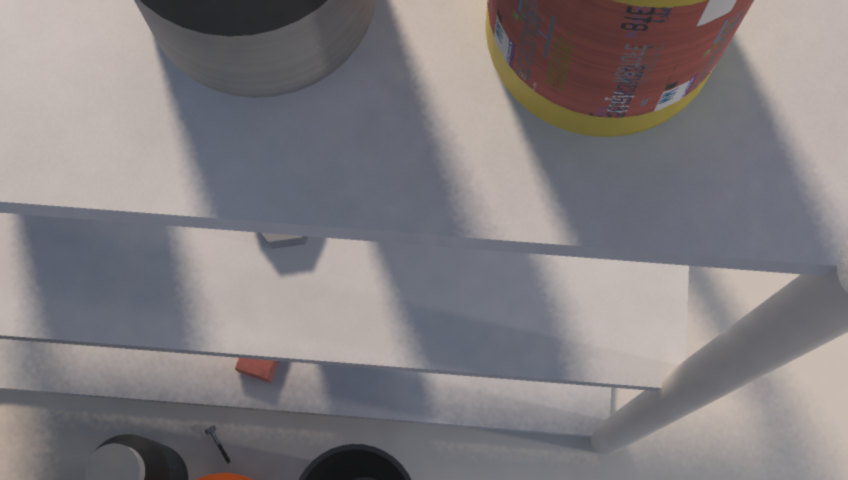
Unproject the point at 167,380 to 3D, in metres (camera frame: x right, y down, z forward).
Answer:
(-0.161, 0.088, 0.798)

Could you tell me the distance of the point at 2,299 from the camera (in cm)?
56.0

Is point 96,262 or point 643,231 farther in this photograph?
point 96,262

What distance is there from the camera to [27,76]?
1.056ft

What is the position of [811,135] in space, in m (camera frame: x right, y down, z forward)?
(0.096, -0.026, 0.317)

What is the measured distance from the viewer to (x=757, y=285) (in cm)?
82.1

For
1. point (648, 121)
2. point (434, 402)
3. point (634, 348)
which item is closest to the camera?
point (648, 121)

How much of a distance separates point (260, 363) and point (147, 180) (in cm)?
47.7

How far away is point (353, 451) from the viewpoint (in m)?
0.706

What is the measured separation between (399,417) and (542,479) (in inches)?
3.83

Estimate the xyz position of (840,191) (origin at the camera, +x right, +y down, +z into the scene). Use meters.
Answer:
(0.102, -0.012, 0.313)

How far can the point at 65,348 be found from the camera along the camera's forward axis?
80.4cm

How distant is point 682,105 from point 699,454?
52.3 centimetres

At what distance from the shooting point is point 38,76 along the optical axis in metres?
0.322

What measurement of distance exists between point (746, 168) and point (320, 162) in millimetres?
105

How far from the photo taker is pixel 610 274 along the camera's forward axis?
0.560 metres

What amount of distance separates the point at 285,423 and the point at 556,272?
30.1cm

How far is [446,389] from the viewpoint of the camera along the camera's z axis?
2.610 ft

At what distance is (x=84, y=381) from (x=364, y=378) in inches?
6.91

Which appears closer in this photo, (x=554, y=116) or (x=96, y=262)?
(x=554, y=116)

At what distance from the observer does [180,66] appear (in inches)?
12.50

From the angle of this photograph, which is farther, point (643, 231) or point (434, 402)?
point (434, 402)

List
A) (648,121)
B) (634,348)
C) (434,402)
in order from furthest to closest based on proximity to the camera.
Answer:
(434,402)
(634,348)
(648,121)
